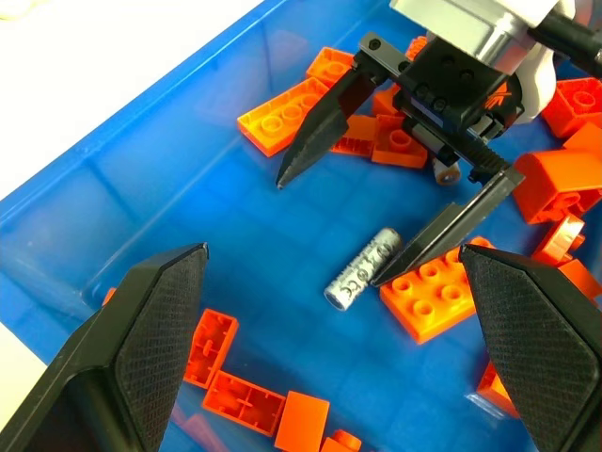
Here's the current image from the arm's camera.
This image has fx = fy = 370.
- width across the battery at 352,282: 12 millimetres
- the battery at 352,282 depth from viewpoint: 176 millimetres
